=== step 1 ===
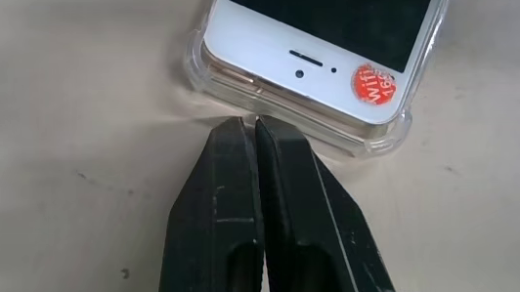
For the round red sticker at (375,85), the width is 1.1 centimeters.
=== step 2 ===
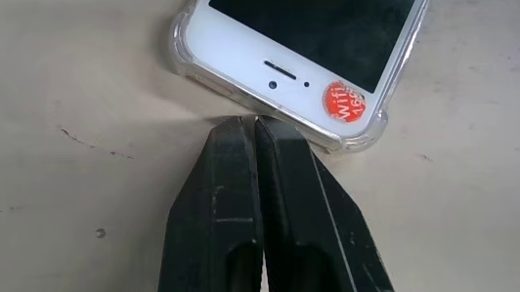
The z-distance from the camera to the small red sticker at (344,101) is 10.2 centimeters.
